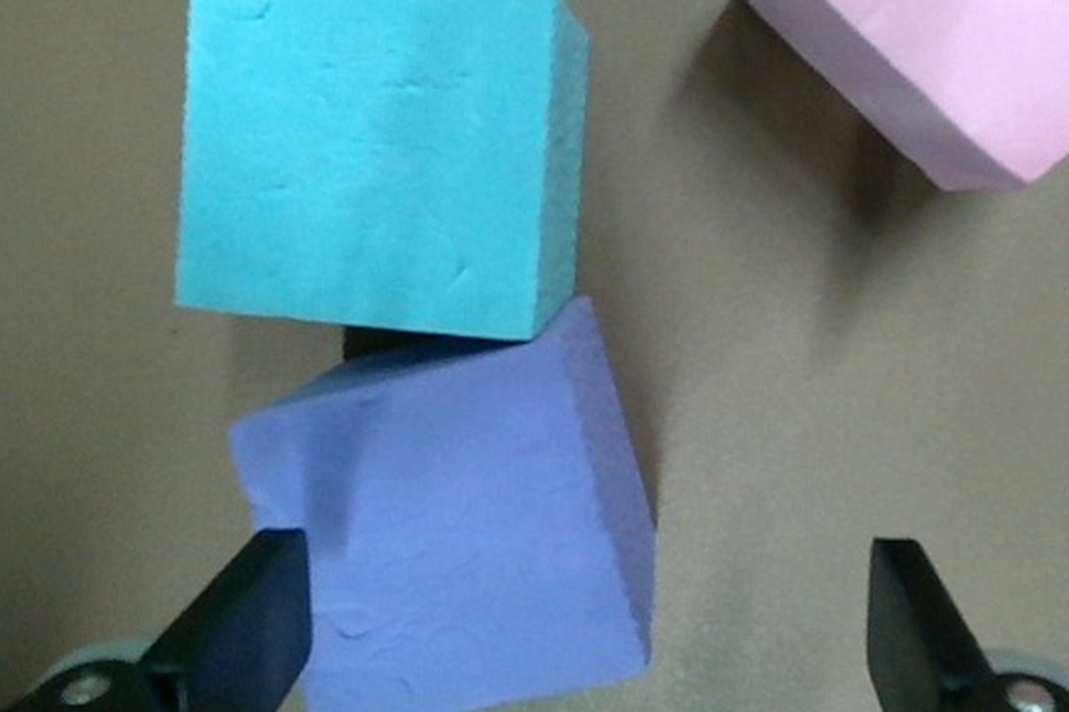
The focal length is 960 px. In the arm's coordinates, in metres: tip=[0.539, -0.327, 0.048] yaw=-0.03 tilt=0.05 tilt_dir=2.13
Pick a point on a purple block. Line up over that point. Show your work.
Purple block: pixel (463, 524)
Where the gripper would land: (591, 586)
Gap right in the picture ≈ -0.020 m
Gap up in the picture ≈ 0.013 m
Picture right, in the arm's axes = (cos(yaw), sin(yaw)) = (cos(-0.03), sin(-0.03)) = (1.000, -0.030)
Picture up, in the arm's axes = (-sin(yaw), cos(yaw)) = (0.030, 1.000)
Move = gap right × picture right + gap up × picture up = -0.020 × (1.000, -0.030) + 0.013 × (0.030, 1.000) = (-0.020, 0.014) m
Goal = tip + move = (0.539, -0.327) + (-0.020, 0.014) = (0.519, -0.313) m
Length of the move = √((-0.020)² + 0.014²) = 0.024 m
Lined up already (within 0.02 m)? 0.024 ≥ 0.02, so no
